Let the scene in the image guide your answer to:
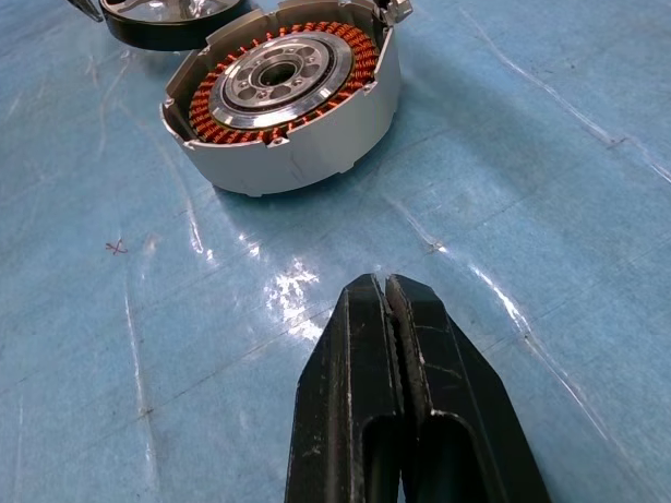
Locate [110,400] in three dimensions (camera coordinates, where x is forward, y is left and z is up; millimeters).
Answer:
(141, 74, -50)

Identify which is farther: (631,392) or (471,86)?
(471,86)

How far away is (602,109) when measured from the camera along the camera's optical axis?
0.498 feet

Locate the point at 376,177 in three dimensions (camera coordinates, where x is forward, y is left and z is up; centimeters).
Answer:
(16.2, -1.5, 2.8)

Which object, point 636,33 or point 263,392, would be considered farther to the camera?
point 636,33

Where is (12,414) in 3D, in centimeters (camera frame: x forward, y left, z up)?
(14.8, 11.3, -5.7)

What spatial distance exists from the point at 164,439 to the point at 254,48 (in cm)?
15.5

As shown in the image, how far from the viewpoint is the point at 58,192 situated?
216mm

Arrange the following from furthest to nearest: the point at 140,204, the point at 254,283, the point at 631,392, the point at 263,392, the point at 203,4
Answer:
1. the point at 203,4
2. the point at 140,204
3. the point at 254,283
4. the point at 263,392
5. the point at 631,392

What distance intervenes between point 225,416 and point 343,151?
93 mm

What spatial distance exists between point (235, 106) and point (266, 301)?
0.07m

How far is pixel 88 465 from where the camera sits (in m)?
0.13

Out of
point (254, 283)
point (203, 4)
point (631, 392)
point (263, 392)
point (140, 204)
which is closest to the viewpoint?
point (631, 392)

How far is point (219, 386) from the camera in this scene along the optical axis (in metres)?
0.13

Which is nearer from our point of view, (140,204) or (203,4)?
(140,204)

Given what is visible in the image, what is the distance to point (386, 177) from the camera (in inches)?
6.31

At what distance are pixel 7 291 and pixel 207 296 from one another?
0.10 m

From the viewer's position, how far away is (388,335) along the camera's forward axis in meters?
0.07

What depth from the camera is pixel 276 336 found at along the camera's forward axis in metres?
0.14

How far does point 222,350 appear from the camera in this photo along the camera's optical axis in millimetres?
141

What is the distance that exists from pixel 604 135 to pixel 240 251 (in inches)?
5.26

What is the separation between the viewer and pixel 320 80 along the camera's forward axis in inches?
6.19

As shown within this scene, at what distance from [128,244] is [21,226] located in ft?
0.24
